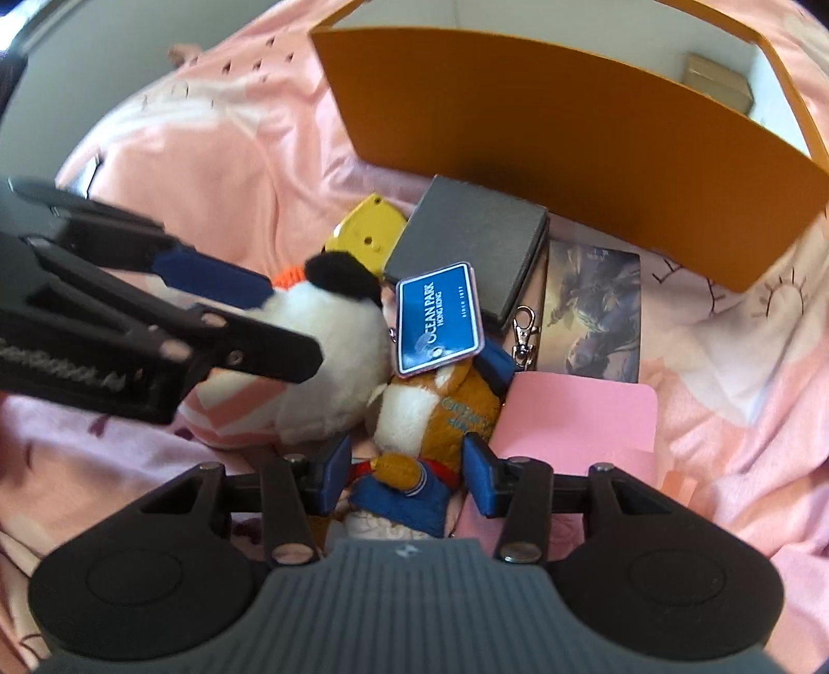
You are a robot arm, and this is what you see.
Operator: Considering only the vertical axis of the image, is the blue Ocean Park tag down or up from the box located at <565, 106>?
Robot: down
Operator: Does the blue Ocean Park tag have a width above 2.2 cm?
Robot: yes
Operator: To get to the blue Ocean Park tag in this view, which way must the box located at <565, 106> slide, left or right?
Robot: left
